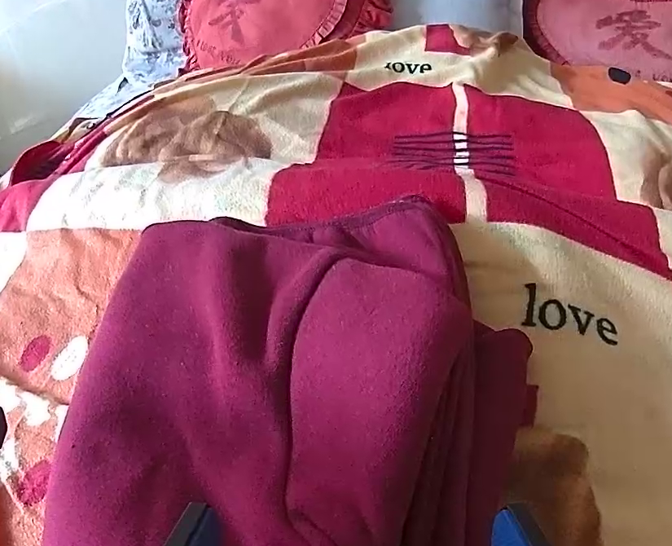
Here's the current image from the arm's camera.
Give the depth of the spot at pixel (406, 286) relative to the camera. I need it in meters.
0.207 meters.
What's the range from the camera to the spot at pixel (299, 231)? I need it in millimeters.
286 millimeters.
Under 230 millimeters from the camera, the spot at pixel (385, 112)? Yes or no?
No.
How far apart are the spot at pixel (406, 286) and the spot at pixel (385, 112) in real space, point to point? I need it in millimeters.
337 millimeters.
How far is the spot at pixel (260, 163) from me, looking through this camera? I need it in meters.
0.406 meters.
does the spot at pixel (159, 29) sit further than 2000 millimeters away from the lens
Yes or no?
No.
